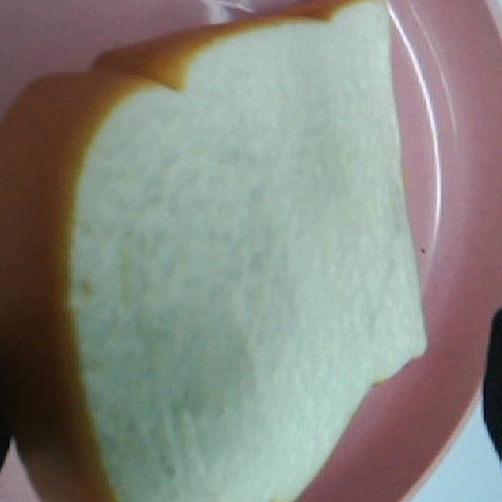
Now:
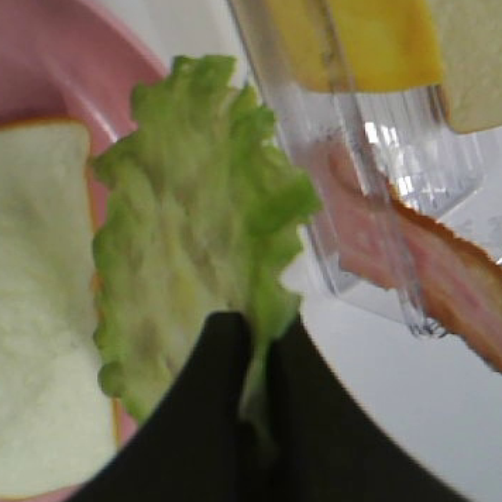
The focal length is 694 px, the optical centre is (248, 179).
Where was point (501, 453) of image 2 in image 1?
out of view
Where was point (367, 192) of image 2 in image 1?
out of view
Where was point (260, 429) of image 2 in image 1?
on the gripper
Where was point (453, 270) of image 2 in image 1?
out of view
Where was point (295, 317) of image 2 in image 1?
on the gripper
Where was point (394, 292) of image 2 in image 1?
out of view
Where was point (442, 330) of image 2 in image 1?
out of view
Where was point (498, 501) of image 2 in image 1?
out of view
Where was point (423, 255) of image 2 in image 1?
out of view
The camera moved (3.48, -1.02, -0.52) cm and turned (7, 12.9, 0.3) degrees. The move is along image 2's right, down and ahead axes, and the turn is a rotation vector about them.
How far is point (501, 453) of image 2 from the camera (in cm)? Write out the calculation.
Same point in image 1: out of view, so can't triangulate
Depth by eye ≈ 37.8 cm
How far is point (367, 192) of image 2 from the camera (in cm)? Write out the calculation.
Same point in image 1: out of view, so can't triangulate
Depth by eye ≈ 24.7 cm
